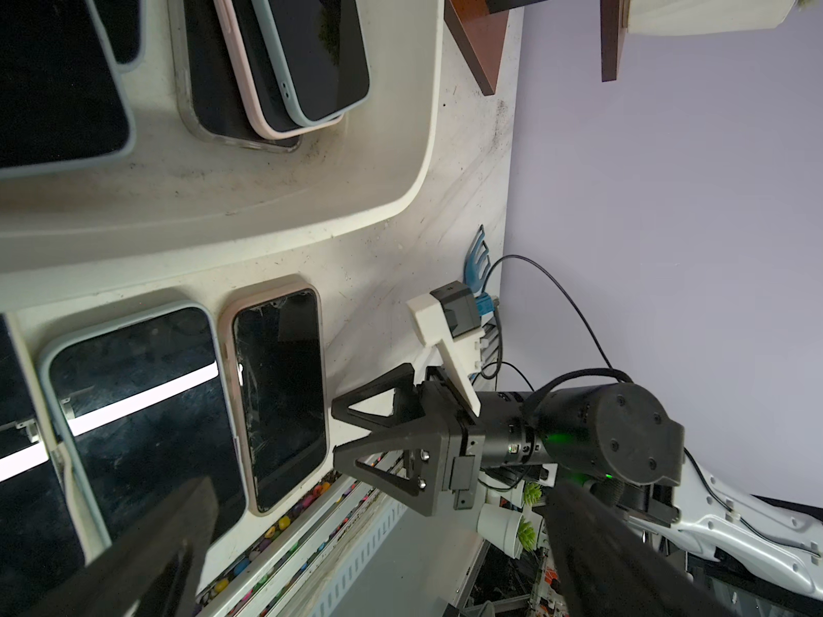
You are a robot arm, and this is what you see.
1. Is the gripper to the left of the uppermost phone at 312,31 in the image?
nope
2. how much further forward from fingertips to the uppermost phone
Answer in inches. Roughly is fine. Leave out the unit.
7
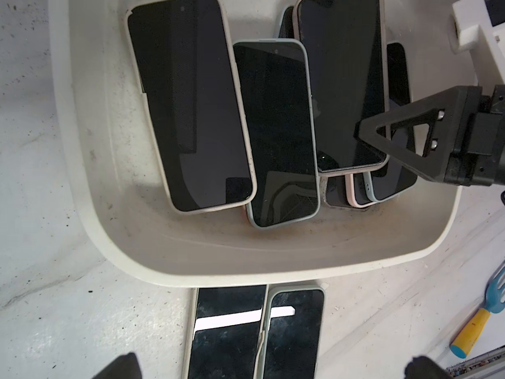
3. Is the gripper to the left of the uppermost phone at 338,15 in the image?
yep
4. how much further forward from fingertips to the uppermost phone at 338,15
Answer in inches. Roughly is fine. Leave out the unit.
9
